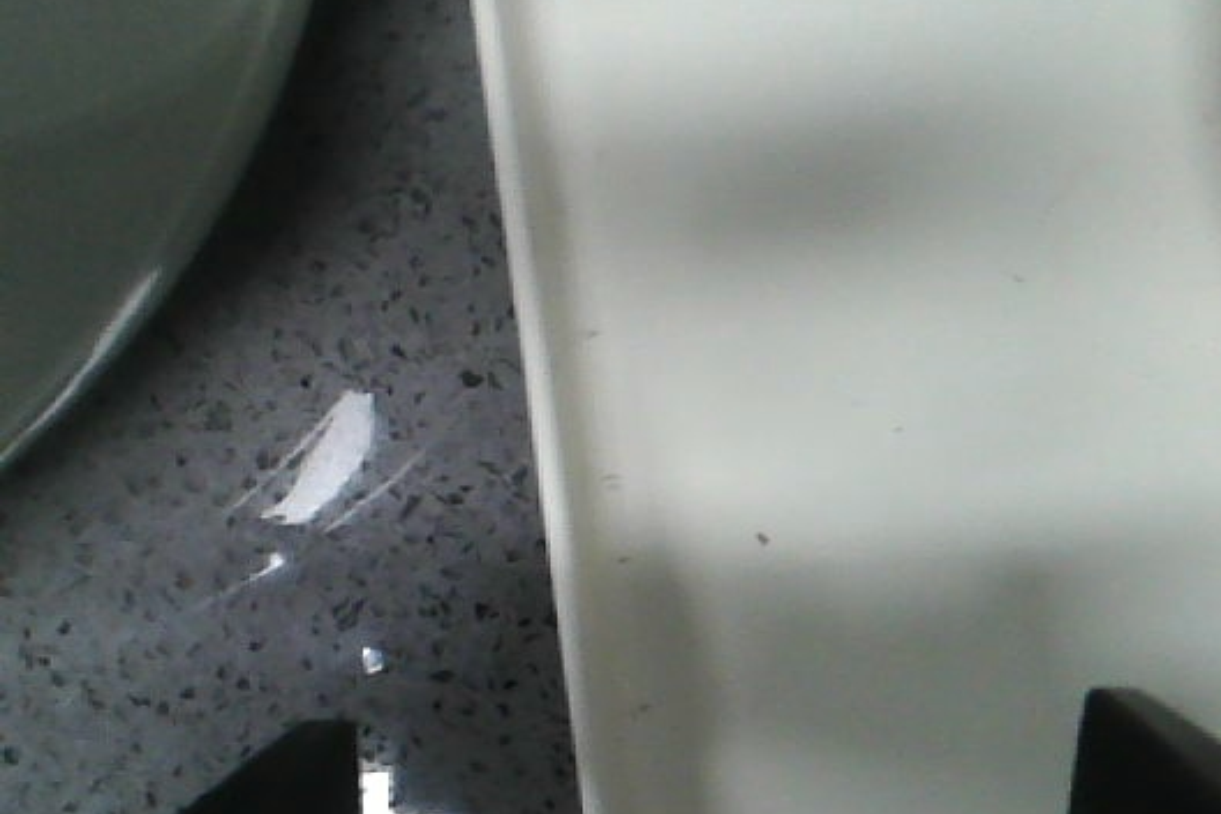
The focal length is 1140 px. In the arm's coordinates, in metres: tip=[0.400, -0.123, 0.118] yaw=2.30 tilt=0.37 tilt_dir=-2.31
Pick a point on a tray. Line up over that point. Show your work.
Tray: pixel (963, 396)
Where the gripper would land: (721, 704)
Error right in the image ≈ 0.034 m
Error up in the image ≈ 0.044 m
Image right, in the arm's axes = (cos(yaw), sin(yaw)) = (cos(2.30), sin(2.30)) = (-0.666, 0.746)
Image up, in the arm's axes = (-sin(yaw), cos(yaw)) = (-0.746, -0.666)
Move = error right * image right + error up * image up = 0.034 * (-0.666, 0.746) + 0.044 * (-0.746, -0.666) = (-0.055, -0.004) m
Target = tip + move = (0.400, -0.123) + (-0.055, -0.004) = (0.345, -0.127) m
Length of the move = sqrt((-0.055)^2 + (-0.004)^2) = 0.055 m
Lined up before the move (within 0.02 m)? 0.055 >= 0.02, so no
